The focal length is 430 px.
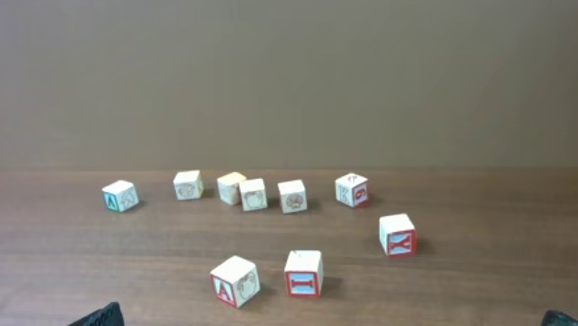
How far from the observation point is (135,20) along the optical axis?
61.3cm

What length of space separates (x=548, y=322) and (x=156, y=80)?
62.7cm

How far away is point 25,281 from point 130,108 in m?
0.300

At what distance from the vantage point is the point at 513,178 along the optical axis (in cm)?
53.2

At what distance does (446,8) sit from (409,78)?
96mm

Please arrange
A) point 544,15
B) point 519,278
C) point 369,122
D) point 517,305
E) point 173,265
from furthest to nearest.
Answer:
point 369,122 > point 544,15 > point 173,265 > point 519,278 > point 517,305

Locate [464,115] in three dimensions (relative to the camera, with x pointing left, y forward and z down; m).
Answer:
(-0.236, 0.556, -0.063)

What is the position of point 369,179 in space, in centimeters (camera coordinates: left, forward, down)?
(-11.1, 57.7, 2.3)

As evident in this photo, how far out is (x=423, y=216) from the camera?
475 mm

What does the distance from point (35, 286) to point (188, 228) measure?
0.157 meters

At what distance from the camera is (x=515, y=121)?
54.3cm

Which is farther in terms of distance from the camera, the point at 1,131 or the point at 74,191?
the point at 1,131

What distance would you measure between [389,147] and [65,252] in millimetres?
420

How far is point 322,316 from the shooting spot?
356 mm

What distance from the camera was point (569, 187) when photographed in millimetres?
495

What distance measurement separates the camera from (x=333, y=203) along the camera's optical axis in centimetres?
52.8

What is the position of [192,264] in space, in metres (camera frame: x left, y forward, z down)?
(0.097, 0.444, 0.103)

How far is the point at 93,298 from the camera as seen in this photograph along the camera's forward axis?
1.353 feet

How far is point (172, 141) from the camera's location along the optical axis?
2.227 ft

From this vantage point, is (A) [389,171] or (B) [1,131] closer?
(A) [389,171]

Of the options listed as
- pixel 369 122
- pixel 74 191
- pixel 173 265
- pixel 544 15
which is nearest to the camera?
pixel 173 265

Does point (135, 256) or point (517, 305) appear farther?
point (135, 256)

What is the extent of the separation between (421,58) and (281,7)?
7.55 inches
